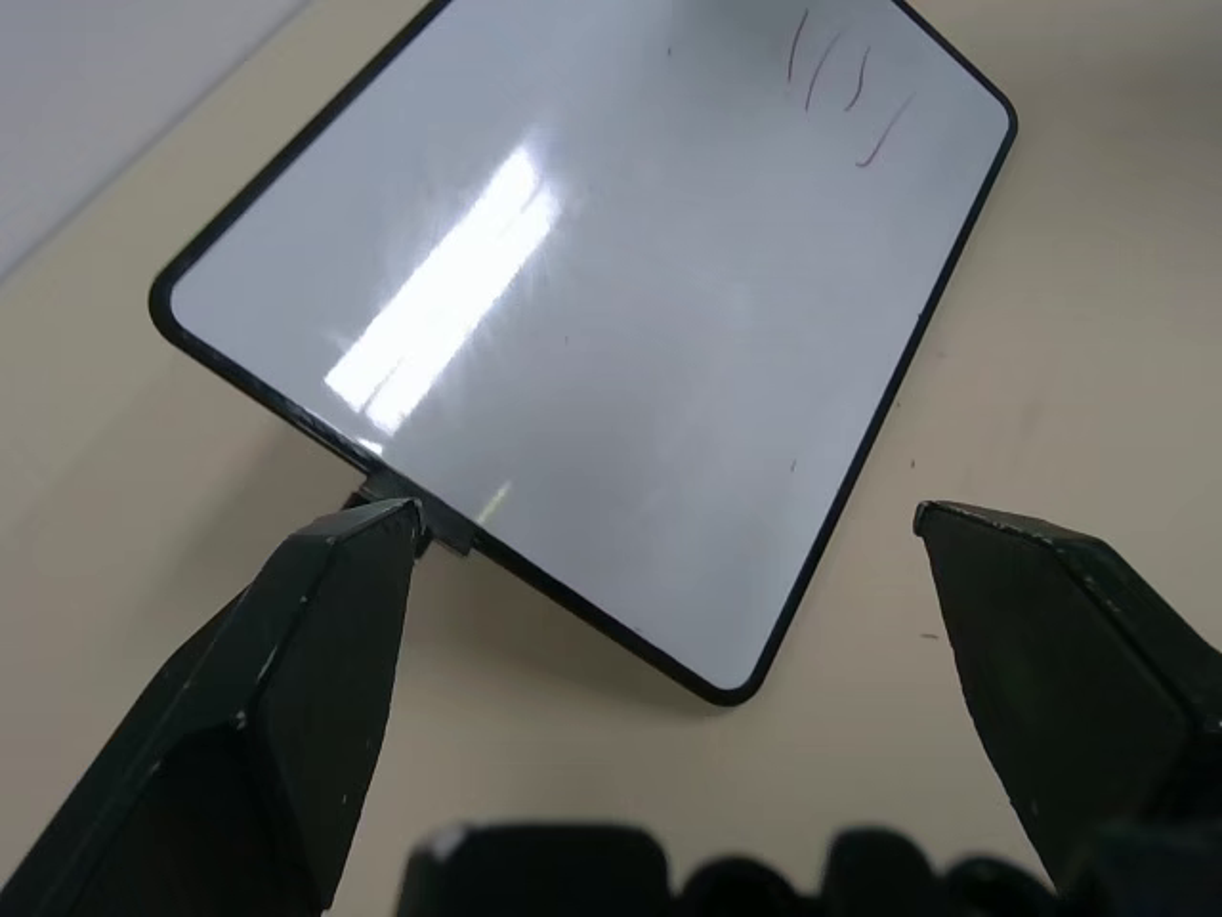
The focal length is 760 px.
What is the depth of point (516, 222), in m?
0.23
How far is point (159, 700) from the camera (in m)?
0.06
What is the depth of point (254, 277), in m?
0.20
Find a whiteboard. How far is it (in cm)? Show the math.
Pixel: (596, 268)
Edge pixels: (373, 63), (885, 407)
Size in the image = sqrt((885 - 373)**2 + (407 - 63)**2) = 617 px
Real size ~ 19.4 cm
Distance from the camera = focal length * real size / size in the image = 760 * 19.4 / 617 = 23.9 cm
